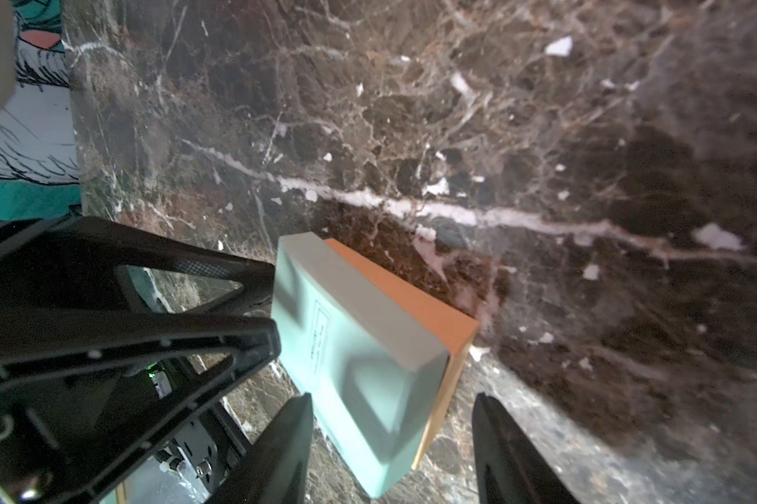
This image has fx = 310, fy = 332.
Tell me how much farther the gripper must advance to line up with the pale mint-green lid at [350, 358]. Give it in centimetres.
0.9 cm
